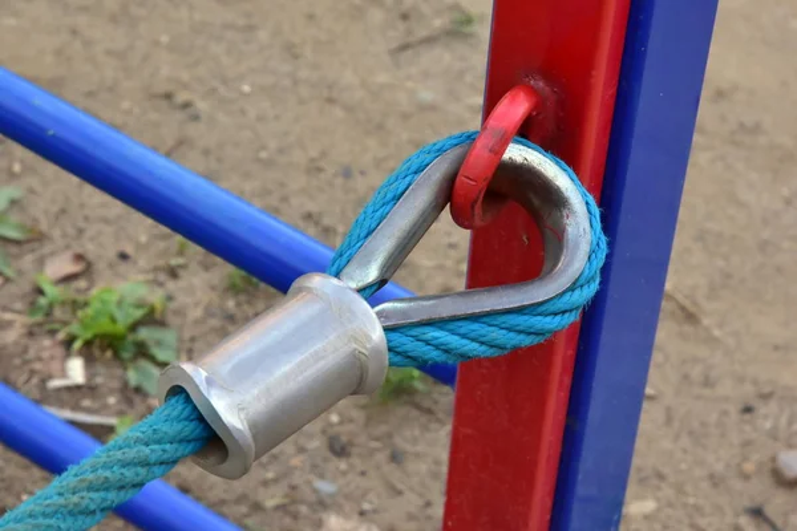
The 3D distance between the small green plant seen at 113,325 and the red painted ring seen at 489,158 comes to 0.541 m.
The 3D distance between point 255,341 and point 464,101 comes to 0.800 m.
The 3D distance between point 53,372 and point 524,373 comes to 0.507 m.
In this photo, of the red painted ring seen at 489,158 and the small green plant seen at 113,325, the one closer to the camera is the red painted ring.
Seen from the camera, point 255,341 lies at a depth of 0.347 m.
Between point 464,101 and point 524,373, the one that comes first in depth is point 524,373.
